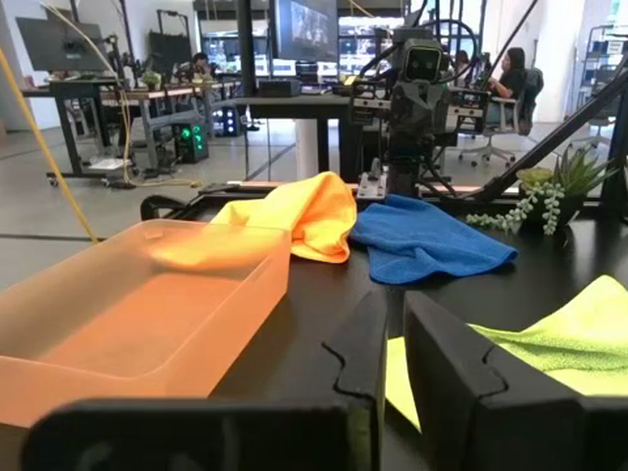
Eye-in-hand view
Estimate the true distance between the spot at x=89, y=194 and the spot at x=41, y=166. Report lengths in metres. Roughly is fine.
1.6
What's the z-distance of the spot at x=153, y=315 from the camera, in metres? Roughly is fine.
0.4
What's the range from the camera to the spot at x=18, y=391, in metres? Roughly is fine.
0.3
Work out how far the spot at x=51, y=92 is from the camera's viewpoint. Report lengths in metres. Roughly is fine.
4.3
